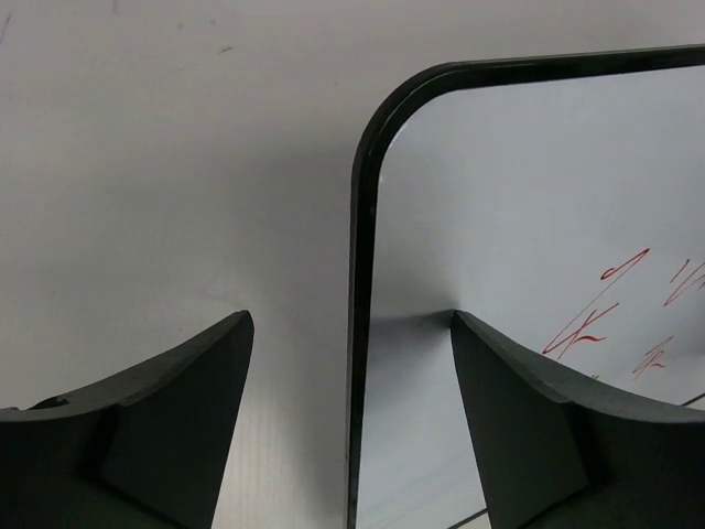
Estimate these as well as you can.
Q1. For this image, determine the depth of pixel (658, 249). (Unit: inches)
A1. 7.4

Q2. Tell me how far into the scene pixel (582, 322) sits, measured from the camera. (Unit: inches)
A2. 7.8

Q3. Is the board seen at (529, 177) at less than 8.6 inches from the camera? (yes/no)
A3. Yes.

